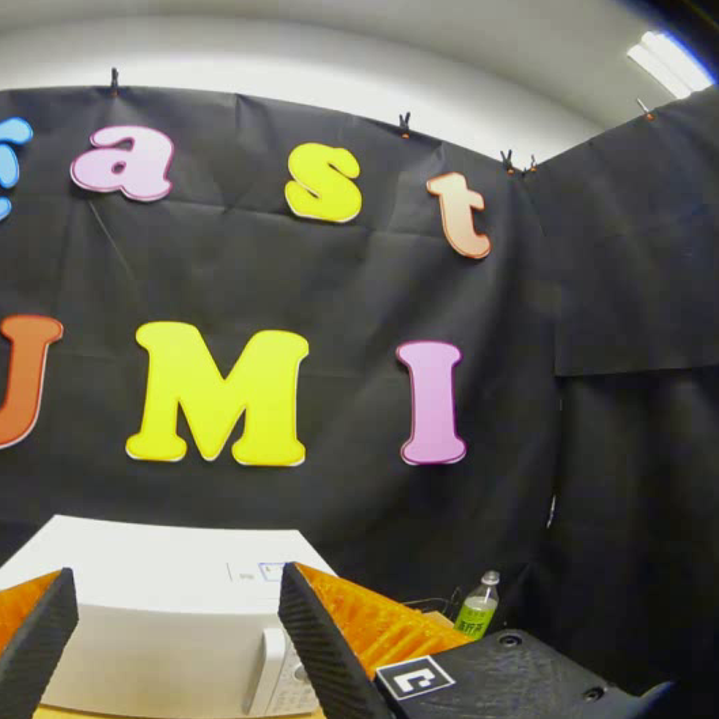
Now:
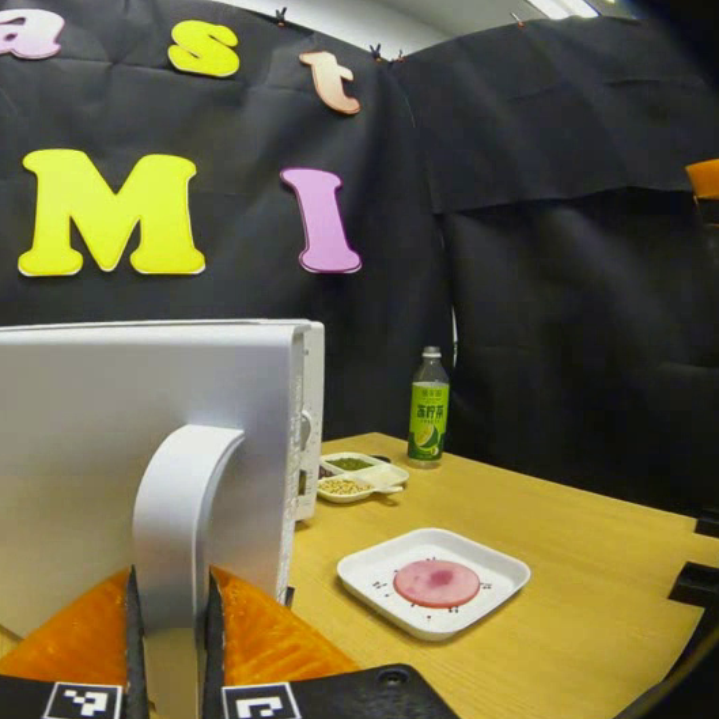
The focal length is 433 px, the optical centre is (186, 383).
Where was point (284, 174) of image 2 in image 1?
[401, 350]
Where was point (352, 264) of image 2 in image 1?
[455, 453]
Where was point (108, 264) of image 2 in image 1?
[210, 453]
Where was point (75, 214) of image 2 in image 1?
[183, 398]
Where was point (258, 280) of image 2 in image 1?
[356, 473]
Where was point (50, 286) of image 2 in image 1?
[156, 469]
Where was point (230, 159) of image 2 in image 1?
[346, 331]
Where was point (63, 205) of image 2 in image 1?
[172, 389]
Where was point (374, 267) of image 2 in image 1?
[480, 447]
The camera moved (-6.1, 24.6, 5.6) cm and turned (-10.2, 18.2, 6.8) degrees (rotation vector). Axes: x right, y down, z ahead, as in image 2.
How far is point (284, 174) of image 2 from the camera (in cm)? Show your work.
Match in image 1: (401, 350)
Lens distortion: too large to triangulate
Estimated depth ≈ 83.5 cm
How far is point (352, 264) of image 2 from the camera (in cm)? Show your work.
Match in image 1: (455, 453)
Lens distortion: too large to triangulate
Estimated depth ≈ 89.4 cm
